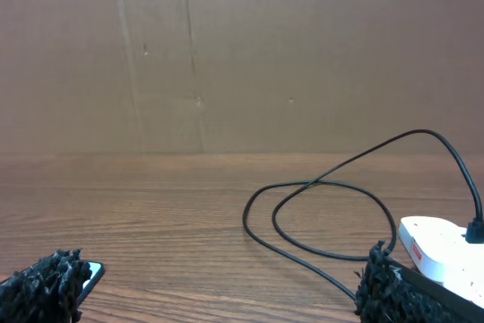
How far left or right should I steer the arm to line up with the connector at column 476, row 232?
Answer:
right by 9.1 in
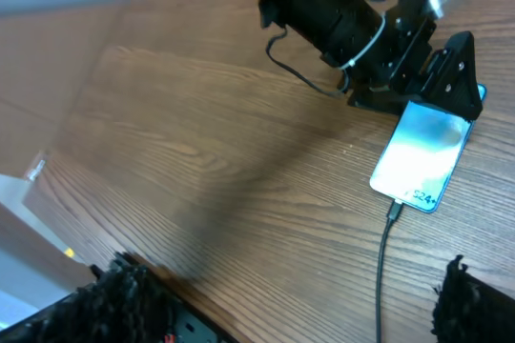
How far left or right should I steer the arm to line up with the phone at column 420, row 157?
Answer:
right by 5.5 in
